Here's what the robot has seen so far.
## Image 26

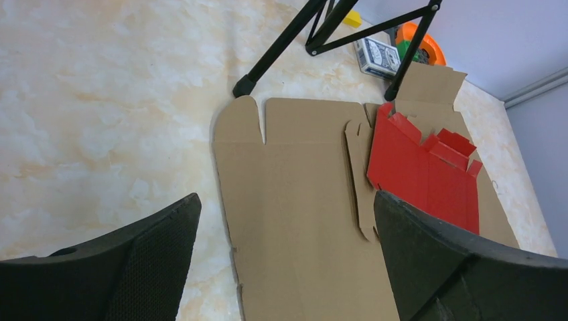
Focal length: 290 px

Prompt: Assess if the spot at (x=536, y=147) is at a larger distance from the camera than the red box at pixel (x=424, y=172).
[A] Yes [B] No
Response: A

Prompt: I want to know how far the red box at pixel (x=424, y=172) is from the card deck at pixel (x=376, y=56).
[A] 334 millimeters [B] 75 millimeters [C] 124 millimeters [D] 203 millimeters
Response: D

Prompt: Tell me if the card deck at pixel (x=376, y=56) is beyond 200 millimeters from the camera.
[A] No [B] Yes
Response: B

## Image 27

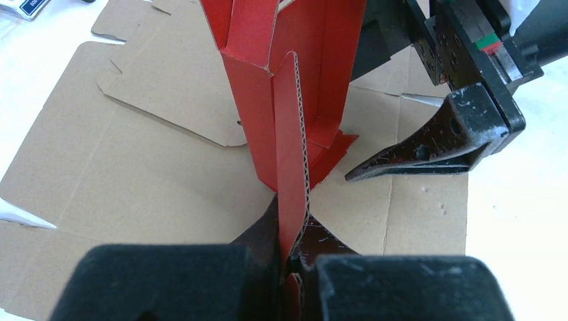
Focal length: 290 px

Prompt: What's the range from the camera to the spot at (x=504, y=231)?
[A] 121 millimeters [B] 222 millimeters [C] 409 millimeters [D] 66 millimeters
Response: B

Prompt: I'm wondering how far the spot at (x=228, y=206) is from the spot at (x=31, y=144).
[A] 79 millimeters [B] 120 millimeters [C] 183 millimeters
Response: C

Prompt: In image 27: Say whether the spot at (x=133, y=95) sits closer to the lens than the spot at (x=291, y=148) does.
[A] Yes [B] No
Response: B

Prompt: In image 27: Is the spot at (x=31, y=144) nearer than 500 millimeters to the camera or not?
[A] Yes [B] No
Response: A

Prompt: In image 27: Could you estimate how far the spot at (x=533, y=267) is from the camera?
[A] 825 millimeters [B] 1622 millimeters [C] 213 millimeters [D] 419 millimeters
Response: C

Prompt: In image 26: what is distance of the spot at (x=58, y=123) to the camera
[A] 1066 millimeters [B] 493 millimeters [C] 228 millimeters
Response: C

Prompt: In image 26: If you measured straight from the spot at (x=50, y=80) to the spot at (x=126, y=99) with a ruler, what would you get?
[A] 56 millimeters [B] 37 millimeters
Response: A

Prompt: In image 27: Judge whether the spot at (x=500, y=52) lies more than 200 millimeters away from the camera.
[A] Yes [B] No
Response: B

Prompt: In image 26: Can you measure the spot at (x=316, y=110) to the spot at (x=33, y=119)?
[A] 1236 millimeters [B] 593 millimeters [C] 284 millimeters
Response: C

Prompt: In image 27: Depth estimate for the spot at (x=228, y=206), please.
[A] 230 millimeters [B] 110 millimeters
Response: A

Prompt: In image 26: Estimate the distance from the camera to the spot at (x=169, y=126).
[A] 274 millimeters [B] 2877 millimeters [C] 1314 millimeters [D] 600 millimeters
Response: A

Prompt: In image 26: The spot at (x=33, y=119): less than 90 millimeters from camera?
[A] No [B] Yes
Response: A

